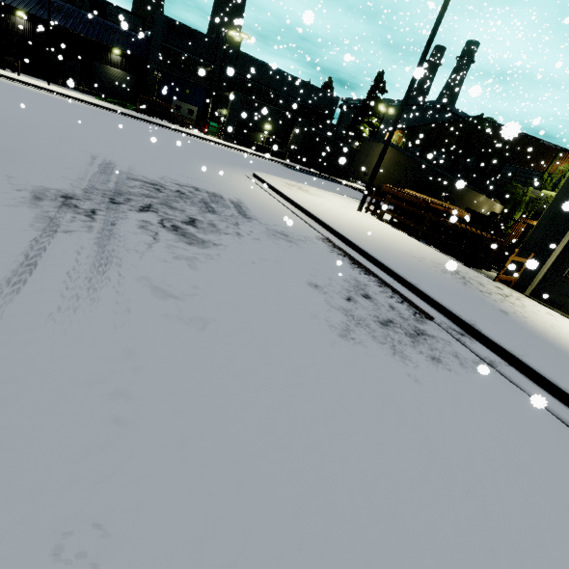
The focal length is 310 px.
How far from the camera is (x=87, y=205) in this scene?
5698 mm

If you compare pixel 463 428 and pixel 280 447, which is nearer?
pixel 280 447

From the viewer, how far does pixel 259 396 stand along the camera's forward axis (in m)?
2.89

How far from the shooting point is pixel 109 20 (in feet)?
127

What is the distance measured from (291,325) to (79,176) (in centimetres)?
655

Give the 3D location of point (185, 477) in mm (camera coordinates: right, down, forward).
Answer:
(-660, 1287, 2070)

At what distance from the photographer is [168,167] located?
11613 mm

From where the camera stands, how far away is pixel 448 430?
3324 millimetres

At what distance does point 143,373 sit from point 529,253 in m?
12.2

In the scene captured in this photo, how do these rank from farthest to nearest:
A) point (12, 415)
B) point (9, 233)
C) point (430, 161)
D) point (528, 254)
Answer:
point (430, 161) → point (528, 254) → point (9, 233) → point (12, 415)

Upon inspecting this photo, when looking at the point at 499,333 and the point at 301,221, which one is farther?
the point at 301,221

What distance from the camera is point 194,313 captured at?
373 cm

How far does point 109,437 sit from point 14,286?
2132 mm

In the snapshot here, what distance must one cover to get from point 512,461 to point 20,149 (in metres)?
11.3

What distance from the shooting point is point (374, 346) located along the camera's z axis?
4411mm

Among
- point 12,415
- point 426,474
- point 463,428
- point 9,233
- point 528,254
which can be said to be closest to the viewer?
point 12,415

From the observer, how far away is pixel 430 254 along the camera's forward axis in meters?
11.1

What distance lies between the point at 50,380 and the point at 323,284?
446cm

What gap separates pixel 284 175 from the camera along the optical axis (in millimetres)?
23430

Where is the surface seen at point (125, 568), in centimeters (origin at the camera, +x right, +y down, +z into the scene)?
(-81, 145, 159)

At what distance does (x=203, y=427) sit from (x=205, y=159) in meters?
17.2

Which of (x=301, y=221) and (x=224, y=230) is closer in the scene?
(x=224, y=230)

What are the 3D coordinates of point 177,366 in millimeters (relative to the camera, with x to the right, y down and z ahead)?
(-1002, 772, 2897)
